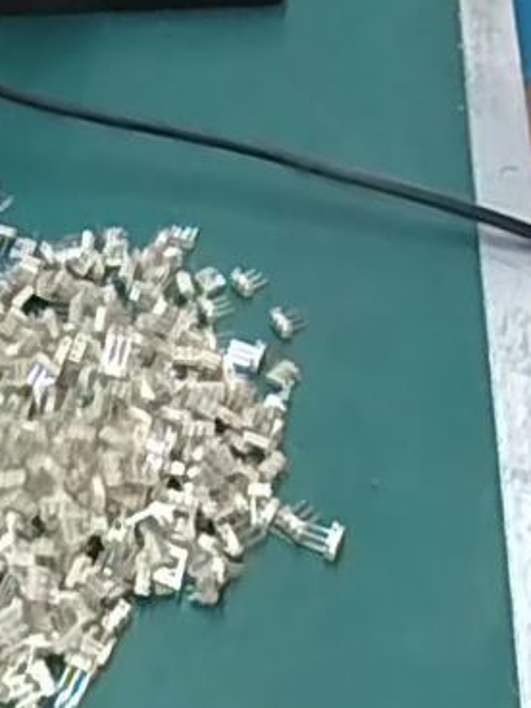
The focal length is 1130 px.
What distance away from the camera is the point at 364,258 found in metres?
0.346

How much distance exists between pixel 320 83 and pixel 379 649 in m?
0.202

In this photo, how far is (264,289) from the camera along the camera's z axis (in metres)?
0.341

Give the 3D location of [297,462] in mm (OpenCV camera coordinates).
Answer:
(8, 28, 303)

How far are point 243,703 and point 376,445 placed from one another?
7.7 cm

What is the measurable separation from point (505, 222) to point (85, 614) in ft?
0.558

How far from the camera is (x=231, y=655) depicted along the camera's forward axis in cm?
27.2

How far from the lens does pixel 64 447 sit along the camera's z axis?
11.24 inches

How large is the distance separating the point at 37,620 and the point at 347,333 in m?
0.120

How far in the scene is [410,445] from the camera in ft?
1.009

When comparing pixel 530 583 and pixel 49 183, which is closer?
pixel 530 583

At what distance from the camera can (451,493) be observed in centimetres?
29.9

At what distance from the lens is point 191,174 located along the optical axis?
0.369 meters

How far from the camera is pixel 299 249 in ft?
1.149

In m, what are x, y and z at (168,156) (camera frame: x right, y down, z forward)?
(-0.032, -0.066, 0.373)

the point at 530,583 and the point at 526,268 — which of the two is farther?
the point at 526,268

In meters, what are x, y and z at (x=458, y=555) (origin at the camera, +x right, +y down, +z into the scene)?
(0.046, 0.048, 0.290)

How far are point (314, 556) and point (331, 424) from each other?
1.54 inches

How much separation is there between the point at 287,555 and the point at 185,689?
1.64 inches

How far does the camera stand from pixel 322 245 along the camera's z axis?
13.77 inches
